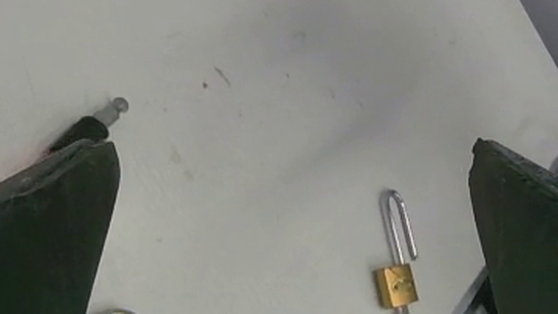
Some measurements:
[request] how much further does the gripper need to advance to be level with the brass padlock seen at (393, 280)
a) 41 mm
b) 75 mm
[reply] b
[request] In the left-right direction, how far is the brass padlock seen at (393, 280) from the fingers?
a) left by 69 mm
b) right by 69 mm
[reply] b
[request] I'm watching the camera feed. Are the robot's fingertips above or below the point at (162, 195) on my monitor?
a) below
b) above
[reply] b
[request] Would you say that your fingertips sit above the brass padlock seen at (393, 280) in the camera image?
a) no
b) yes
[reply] b
